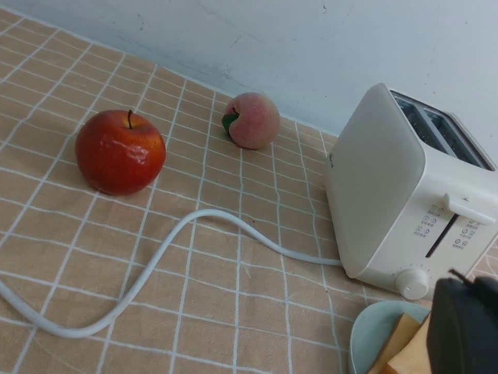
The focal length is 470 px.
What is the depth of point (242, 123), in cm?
59.9
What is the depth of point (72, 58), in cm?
60.9
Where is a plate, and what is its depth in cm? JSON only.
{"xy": [372, 329], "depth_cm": 44.3}
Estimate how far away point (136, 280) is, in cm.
38.4
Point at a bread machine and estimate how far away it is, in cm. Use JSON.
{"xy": [405, 208], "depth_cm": 41.8}
